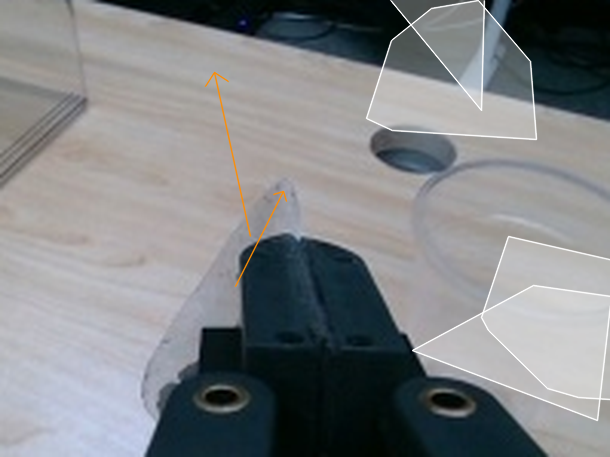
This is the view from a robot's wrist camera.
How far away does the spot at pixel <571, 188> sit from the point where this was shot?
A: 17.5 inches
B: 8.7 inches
B: 8.7 inches
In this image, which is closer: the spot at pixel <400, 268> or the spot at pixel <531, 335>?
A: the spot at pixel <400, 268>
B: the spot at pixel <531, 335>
B: the spot at pixel <531, 335>
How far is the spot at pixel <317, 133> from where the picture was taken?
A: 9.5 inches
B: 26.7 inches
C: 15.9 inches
C: 15.9 inches
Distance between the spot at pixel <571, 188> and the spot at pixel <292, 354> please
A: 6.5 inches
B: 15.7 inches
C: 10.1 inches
A: 6.5 inches
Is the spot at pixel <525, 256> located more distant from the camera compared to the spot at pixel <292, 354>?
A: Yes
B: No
A: Yes
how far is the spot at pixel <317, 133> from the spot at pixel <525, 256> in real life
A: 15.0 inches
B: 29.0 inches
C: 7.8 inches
C: 7.8 inches
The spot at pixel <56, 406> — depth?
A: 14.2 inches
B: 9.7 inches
B: 9.7 inches
